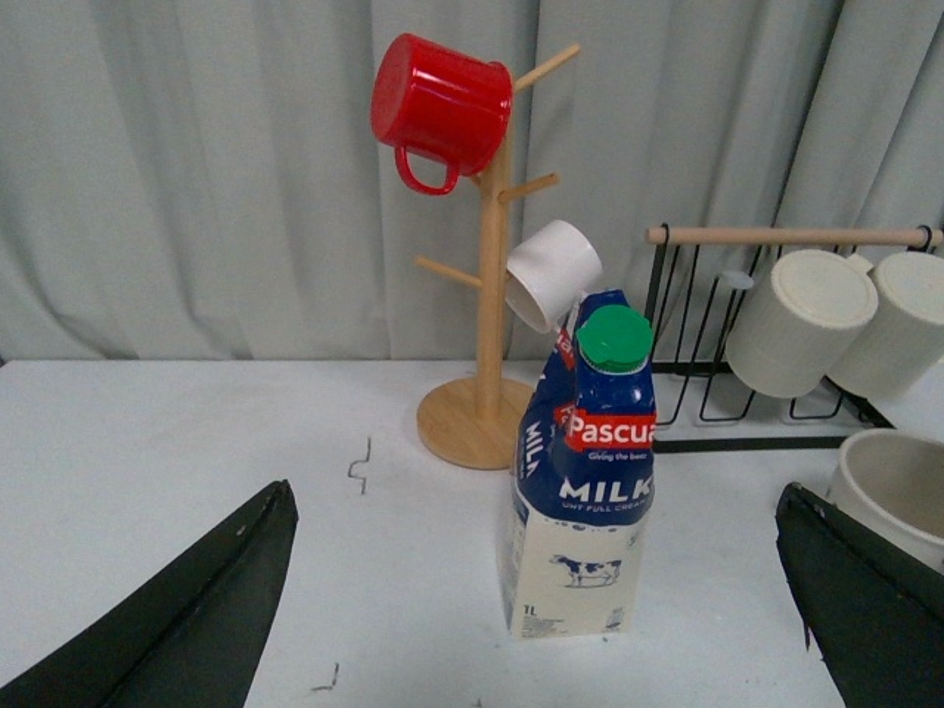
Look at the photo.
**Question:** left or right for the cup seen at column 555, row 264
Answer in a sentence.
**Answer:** Measured against the claw, the cup seen at column 555, row 264 lies right.

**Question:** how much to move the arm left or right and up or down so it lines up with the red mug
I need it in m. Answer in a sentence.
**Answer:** In the plane perpendicular to the gripper's axis, the tool must move to align with the red mug by 0.028 metres to the left and 0.028 metres up.

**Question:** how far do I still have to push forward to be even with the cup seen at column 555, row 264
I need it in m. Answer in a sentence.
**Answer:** The forward offset of the cup seen at column 555, row 264 from the gripper's fingertips along the approach axis is 0.360 metres.

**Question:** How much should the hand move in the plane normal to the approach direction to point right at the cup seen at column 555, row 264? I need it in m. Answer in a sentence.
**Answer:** The alignment correction needed for the cup seen at column 555, row 264 in gripper coordinates is 0.056 metres to the right and 0.094 metres down.

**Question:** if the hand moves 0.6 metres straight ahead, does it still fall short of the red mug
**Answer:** no

